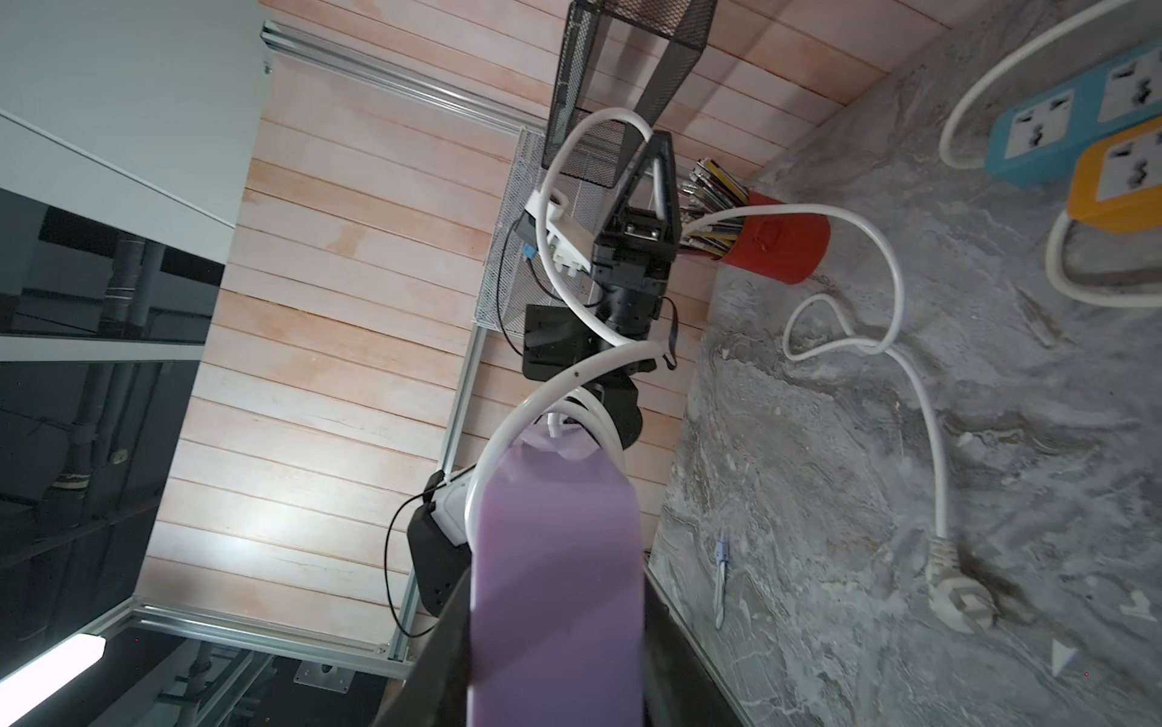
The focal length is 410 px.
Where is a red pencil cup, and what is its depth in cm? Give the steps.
Position in the image: (781, 248)
Opposite edges: (742, 229), (823, 255)
Size in the image = sqrt((823 - 742)**2 + (255 - 229)**2) = 85 px
Actual size ~ 11.1 cm
Depth = focal length * actual size / size in the image = 410 * 11.1 / 85 = 53.5 cm
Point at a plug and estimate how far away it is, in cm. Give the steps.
Position in the image: (962, 604)
Opposite edges: (929, 605), (968, 576)
Size in the image = sqrt((968 - 929)**2 + (605 - 576)**2) = 49 px
Actual size ~ 3.4 cm
Depth = focal length * actual size / size in the image = 410 * 3.4 / 49 = 28.4 cm
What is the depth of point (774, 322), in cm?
57.9
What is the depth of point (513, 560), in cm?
7.9
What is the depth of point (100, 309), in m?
1.95
